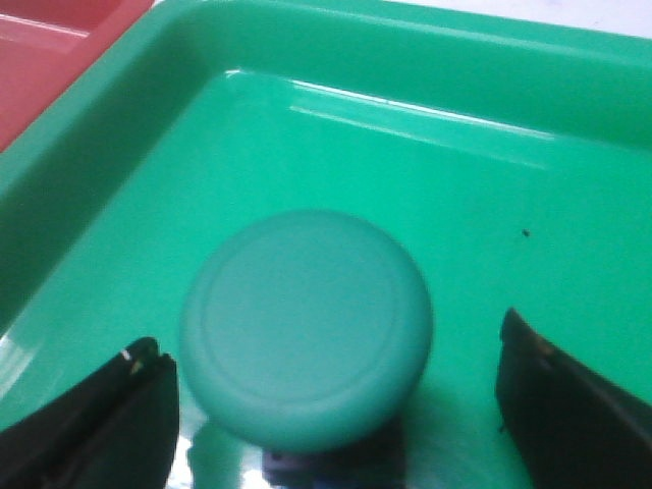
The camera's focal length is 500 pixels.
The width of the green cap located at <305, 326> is 1.5 in.
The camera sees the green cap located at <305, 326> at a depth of 2.8 in.
